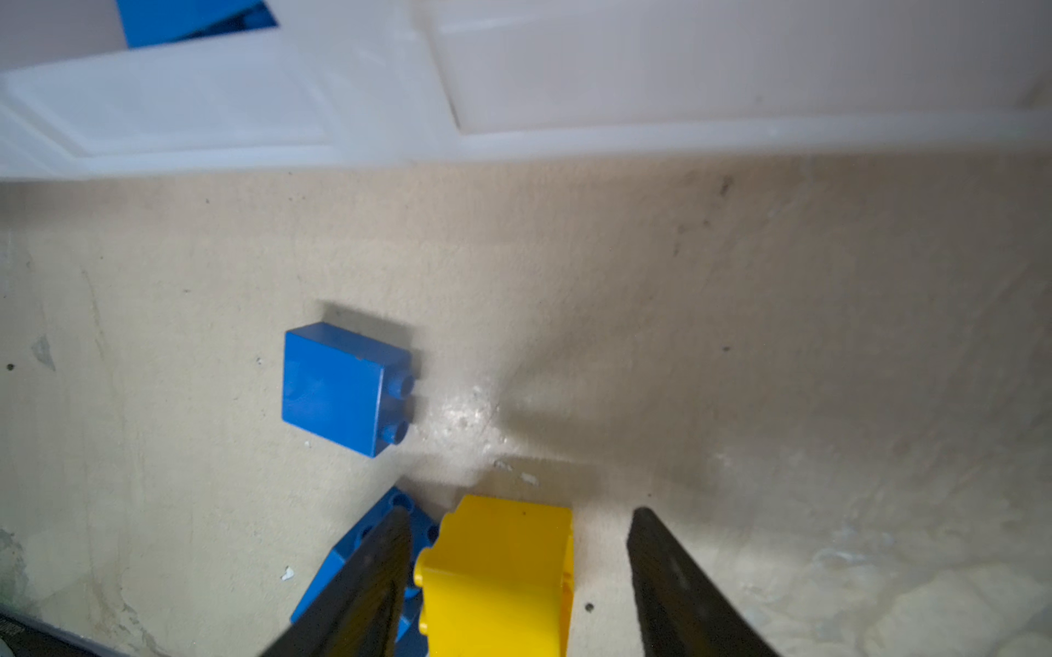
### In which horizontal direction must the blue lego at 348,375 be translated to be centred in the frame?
right

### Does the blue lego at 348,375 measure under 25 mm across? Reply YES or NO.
NO

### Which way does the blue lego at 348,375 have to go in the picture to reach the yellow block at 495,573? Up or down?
down

